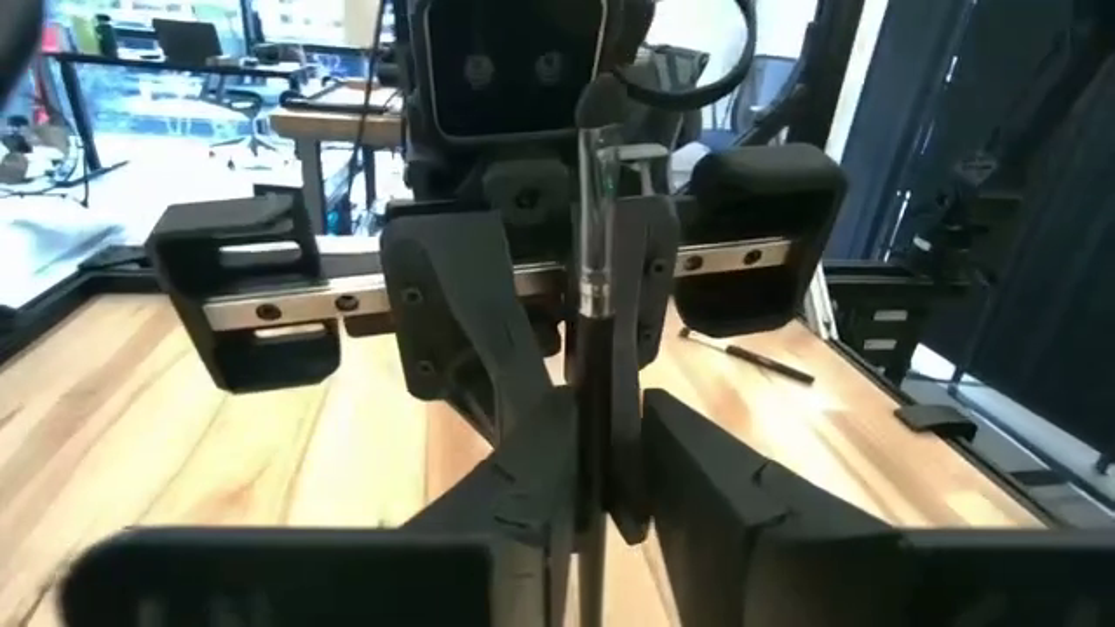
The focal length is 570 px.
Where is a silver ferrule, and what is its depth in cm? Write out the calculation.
Location: (598, 140)
Edges: (599, 128), (599, 316)
Size in the image = 316 - 128 = 188 px
Actual size: about 3.3 cm
Distance = focal length * actual size / size in the image = 570 * 3.3 / 188 = 10.0 cm
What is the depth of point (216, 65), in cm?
322.8
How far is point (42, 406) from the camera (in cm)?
39.1
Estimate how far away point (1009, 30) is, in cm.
198.3
